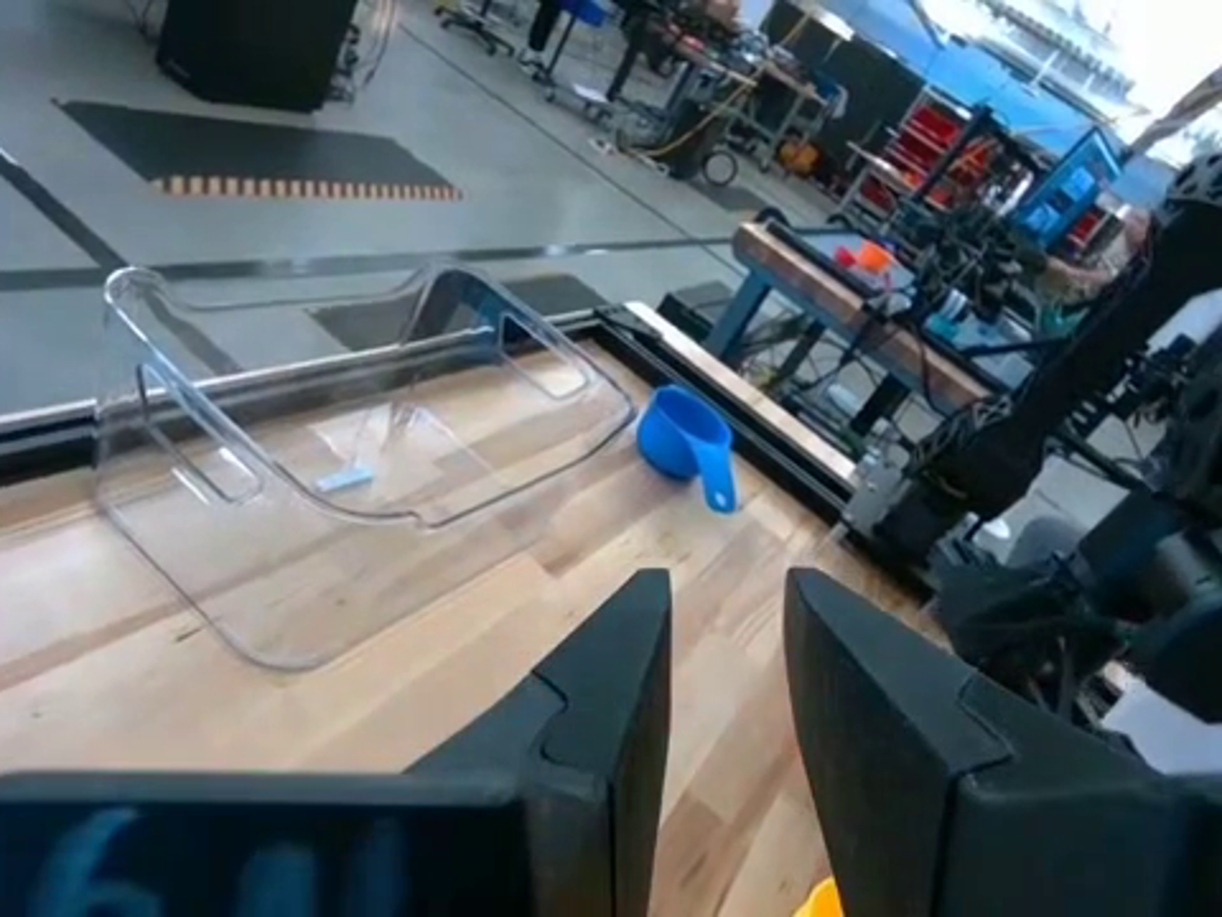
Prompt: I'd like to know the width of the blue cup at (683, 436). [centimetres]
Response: 9.2 centimetres

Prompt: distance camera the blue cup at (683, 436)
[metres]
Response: 0.671 metres

